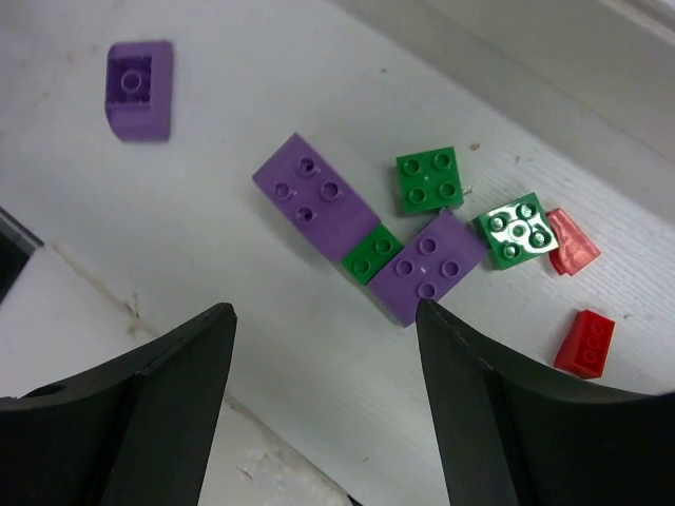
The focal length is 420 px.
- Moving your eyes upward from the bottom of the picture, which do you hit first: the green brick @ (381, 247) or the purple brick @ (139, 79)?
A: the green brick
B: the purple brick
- A
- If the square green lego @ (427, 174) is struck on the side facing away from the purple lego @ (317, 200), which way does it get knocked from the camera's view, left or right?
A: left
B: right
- A
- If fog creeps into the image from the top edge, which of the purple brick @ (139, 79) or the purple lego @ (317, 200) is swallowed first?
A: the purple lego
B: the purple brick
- B
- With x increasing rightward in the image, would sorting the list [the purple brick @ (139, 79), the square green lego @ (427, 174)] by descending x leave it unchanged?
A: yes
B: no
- B
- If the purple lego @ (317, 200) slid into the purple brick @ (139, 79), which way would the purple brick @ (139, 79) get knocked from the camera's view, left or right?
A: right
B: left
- B
